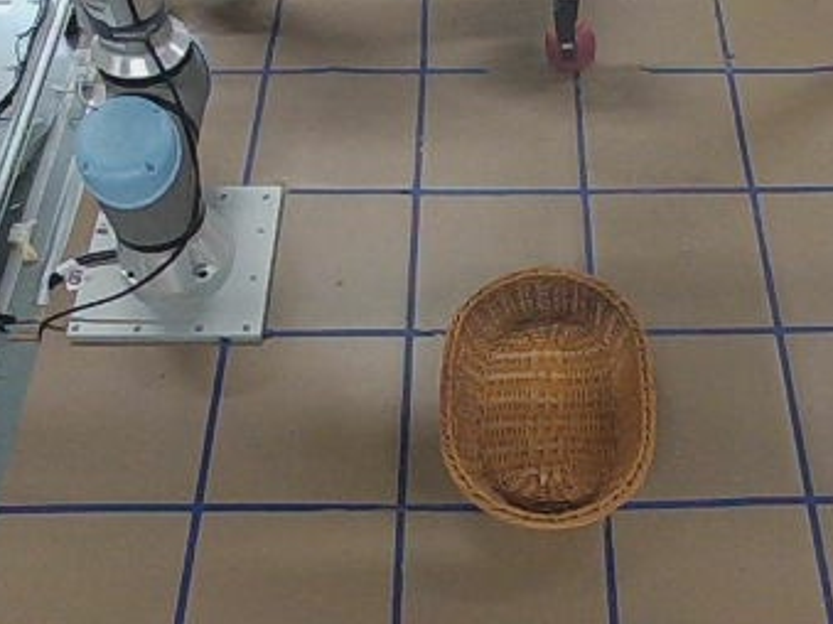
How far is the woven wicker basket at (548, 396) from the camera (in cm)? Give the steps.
Edges: (441, 396), (654, 396)
Physical size ≈ 24.9 cm
Apparent size = 654 - 441 = 213 px
Focal length ≈ 910 px
Distance from the camera = focal length × physical size / apparent size = 910 × 24.9 / 213 = 106.4 cm
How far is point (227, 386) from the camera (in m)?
1.148
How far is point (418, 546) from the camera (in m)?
1.039
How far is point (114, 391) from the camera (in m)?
1.144
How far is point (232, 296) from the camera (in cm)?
119.6
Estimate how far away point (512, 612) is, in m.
1.003
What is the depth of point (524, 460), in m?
1.073
